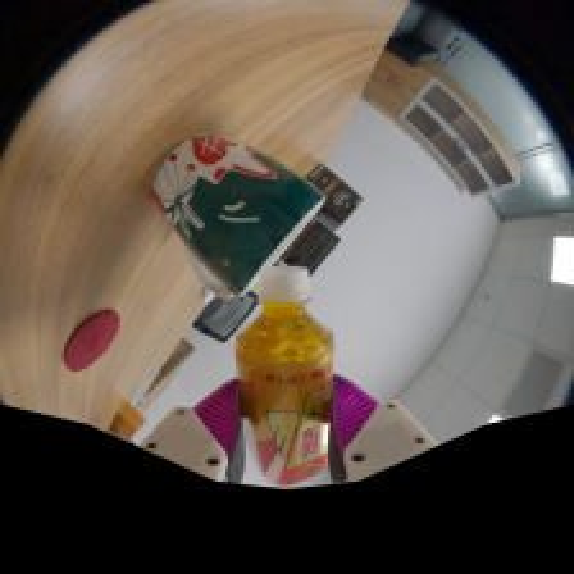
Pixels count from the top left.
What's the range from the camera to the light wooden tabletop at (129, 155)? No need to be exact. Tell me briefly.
Approximately 8 cm.
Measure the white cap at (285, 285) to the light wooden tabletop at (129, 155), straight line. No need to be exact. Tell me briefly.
11 cm or so.
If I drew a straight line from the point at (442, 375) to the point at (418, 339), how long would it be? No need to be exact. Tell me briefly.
About 49 cm, straight-line.
